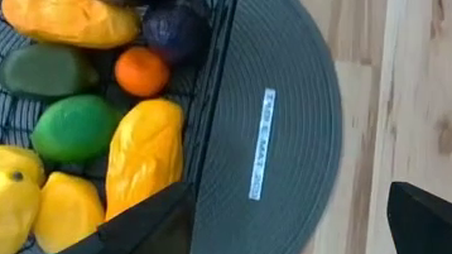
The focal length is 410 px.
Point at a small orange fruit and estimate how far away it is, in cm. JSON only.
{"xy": [140, 68], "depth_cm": 33.3}
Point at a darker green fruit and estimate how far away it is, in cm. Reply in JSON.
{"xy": [73, 132], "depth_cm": 30.6}
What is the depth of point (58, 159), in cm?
31.2
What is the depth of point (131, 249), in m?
0.07
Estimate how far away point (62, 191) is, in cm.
29.9
